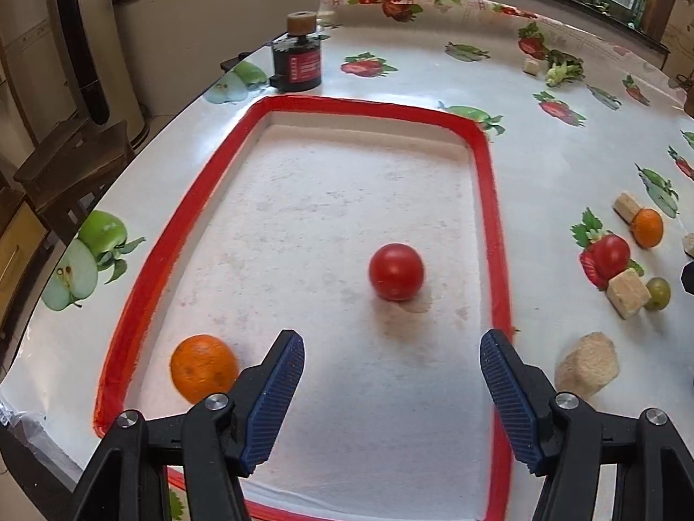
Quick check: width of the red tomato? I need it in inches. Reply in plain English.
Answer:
About 1.2 in across.
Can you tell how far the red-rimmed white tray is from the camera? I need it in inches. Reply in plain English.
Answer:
It's 8.3 in away.
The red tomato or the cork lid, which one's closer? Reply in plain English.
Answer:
It looks like the red tomato is nearer.
